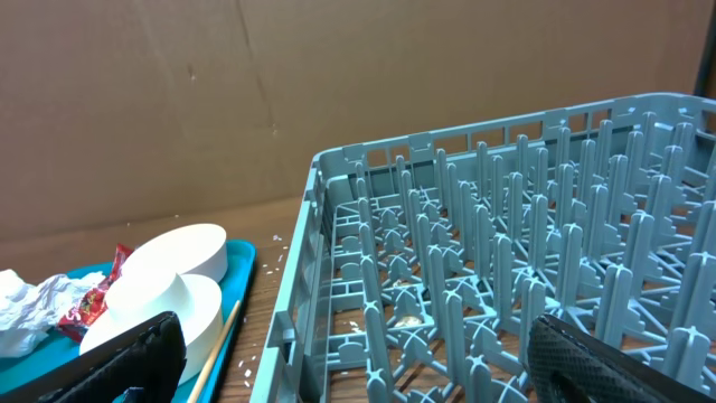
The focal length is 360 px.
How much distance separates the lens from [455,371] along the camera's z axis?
0.834 feet

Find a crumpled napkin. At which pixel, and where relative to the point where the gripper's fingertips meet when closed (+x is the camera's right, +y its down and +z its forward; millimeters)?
[22,302], offset (-366, 78, 302)

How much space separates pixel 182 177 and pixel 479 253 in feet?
1.682

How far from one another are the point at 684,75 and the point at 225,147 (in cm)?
72.5

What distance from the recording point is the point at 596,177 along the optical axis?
1.542 ft

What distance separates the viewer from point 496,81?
55.3cm

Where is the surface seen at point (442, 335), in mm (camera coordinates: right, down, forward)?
(76, 117, 312)

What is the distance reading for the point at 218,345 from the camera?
0.323 m

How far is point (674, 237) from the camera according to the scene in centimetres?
36.5

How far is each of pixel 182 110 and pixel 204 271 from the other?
1.005ft

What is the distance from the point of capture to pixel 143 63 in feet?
1.801

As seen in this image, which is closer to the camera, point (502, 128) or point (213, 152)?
point (502, 128)

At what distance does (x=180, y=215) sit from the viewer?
66.3 centimetres

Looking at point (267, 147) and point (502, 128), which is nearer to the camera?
point (502, 128)

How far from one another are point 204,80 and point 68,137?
264 millimetres

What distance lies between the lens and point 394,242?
436 millimetres

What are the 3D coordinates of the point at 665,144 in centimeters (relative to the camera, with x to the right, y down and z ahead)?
(40.2, -7.1, 46.5)

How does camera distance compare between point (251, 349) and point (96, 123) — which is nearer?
point (251, 349)
